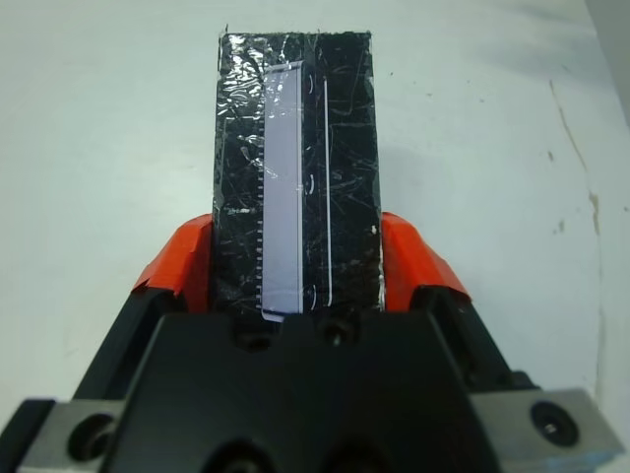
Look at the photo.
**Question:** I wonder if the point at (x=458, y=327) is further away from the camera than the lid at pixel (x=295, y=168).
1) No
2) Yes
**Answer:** 1)

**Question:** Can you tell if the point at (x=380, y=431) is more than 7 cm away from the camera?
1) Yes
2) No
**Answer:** 2)

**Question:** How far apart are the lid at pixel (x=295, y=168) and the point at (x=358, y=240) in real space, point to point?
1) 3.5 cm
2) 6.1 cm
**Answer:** 1)

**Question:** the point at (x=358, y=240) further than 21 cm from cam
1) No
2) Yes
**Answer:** 1)

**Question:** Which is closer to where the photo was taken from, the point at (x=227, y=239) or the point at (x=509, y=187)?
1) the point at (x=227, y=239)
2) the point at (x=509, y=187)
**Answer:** 1)

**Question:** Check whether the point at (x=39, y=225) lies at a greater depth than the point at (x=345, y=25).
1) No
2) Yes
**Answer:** 1)

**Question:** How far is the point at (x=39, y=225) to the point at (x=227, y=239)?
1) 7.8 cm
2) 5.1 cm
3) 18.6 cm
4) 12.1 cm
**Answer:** 4)

